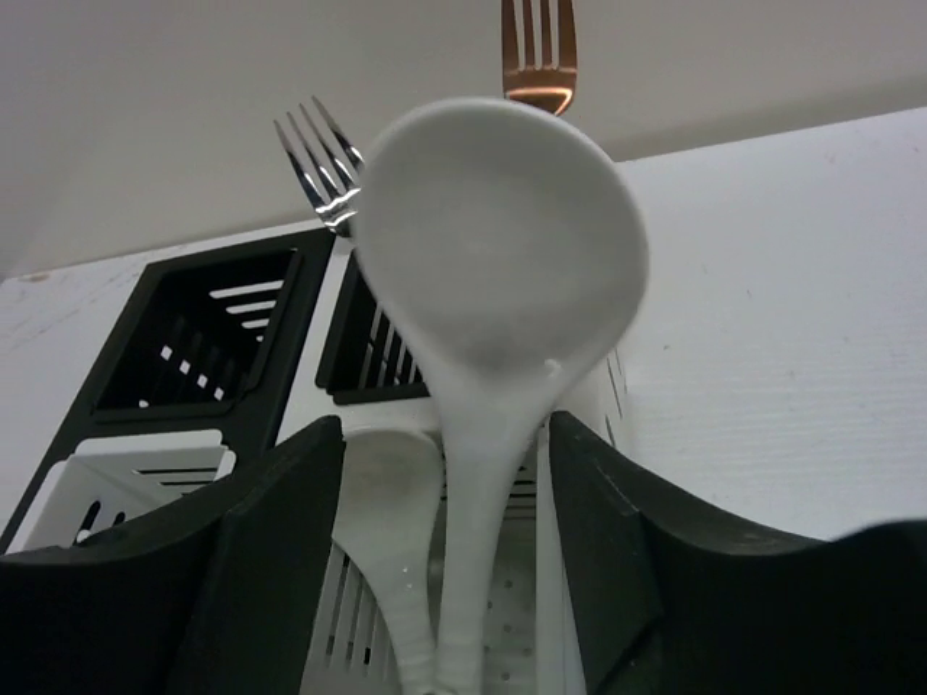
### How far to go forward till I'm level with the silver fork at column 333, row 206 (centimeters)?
10.5 cm.

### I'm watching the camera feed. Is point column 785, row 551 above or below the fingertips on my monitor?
Below.

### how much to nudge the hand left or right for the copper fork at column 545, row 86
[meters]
0.033 m right.

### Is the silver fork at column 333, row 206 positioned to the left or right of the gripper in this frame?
Left.

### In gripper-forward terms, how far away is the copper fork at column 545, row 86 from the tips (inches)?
4.5 in.

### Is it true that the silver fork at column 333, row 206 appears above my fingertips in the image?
Yes.

